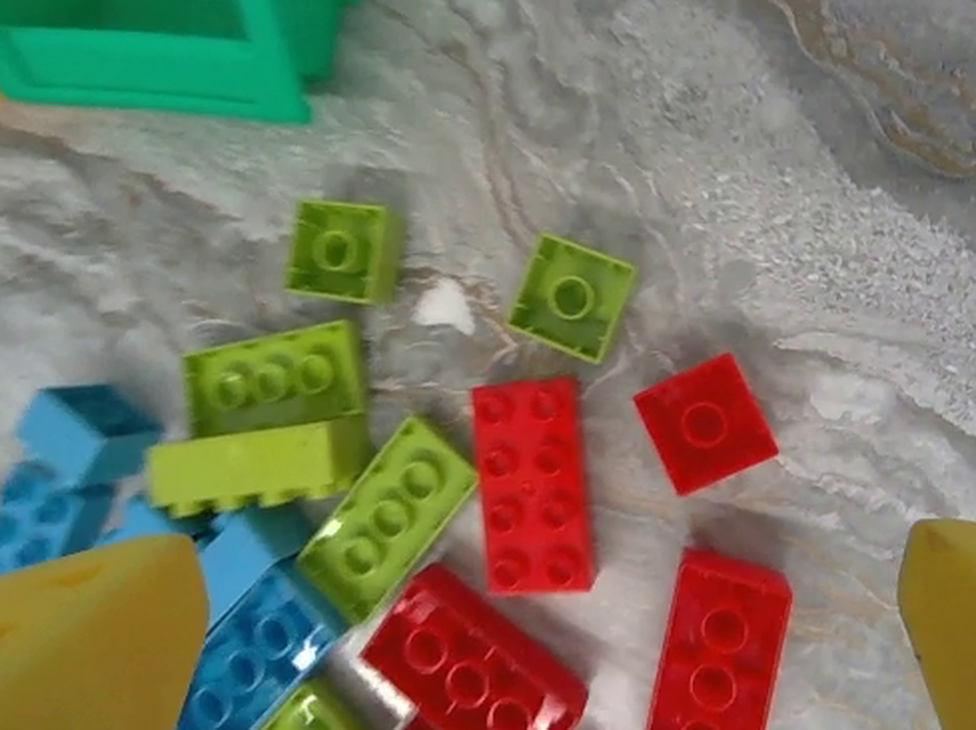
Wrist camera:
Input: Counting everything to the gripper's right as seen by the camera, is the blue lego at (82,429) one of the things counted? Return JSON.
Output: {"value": "no"}
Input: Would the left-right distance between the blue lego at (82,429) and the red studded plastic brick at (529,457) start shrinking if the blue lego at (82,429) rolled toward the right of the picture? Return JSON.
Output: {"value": "yes"}
